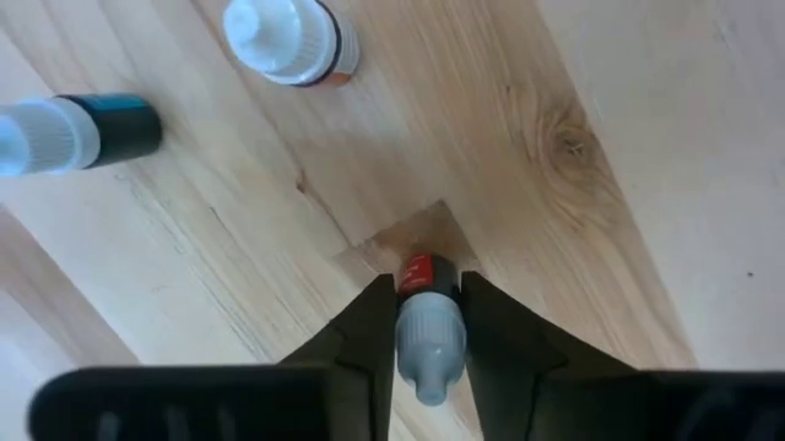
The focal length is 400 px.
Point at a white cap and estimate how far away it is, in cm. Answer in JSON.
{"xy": [50, 140], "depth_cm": 8.5}
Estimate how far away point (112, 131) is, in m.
0.099
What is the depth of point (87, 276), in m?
0.137
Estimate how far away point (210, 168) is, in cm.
11.9
